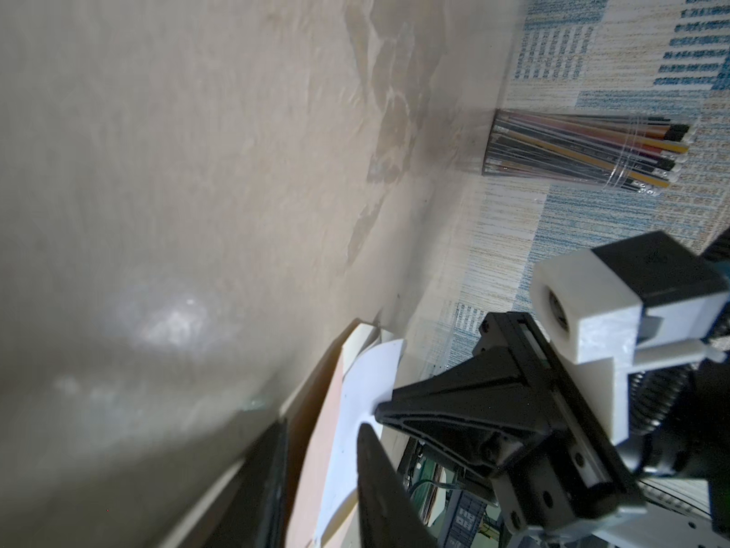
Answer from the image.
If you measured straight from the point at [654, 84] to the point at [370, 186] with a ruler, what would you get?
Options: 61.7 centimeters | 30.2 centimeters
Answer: 61.7 centimeters
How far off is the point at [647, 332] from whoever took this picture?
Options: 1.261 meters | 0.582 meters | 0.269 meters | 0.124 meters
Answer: 0.124 meters
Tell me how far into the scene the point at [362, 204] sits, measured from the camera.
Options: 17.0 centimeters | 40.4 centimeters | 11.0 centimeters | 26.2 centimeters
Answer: 11.0 centimeters
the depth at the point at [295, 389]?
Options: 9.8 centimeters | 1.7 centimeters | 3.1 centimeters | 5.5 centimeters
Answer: 9.8 centimeters
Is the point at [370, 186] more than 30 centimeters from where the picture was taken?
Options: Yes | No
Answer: No
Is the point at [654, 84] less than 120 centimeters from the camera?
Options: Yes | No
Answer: Yes
